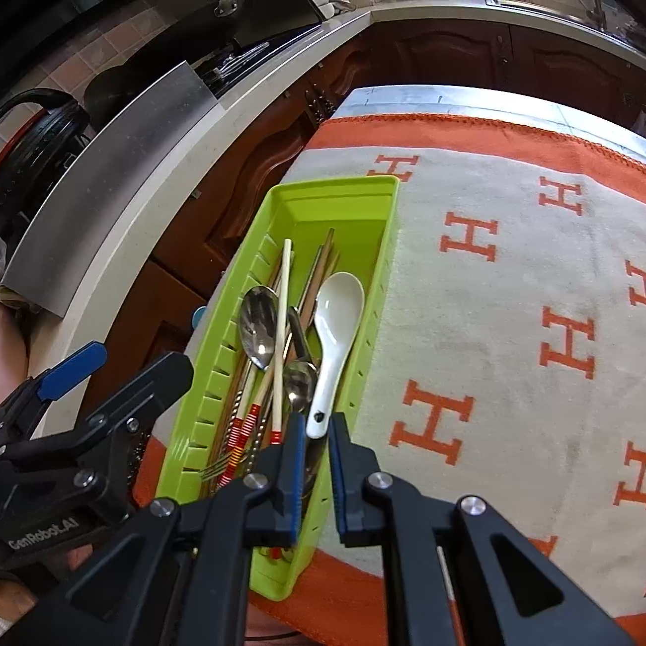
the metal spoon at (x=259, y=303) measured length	2.4 inches
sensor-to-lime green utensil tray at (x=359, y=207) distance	9.5 inches
